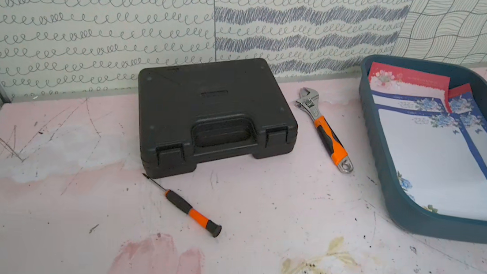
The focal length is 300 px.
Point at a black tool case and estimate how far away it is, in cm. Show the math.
Pixel: (212, 110)
Edge pixels: (139, 124), (291, 110)
Size in pixels = √((291 − 139)² + (124 − 110)²) = 153 px
Physical size ≈ 22.3 cm
Depth = focal length × physical size ÷ size in pixels = 300 × 22.3 ÷ 153 = 43.7 cm
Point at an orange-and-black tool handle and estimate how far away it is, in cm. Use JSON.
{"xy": [174, 198], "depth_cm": 40.3}
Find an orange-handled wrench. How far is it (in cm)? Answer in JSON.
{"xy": [309, 95], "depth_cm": 58.5}
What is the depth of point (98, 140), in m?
0.47
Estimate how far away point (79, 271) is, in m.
0.34
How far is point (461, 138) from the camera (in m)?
0.54
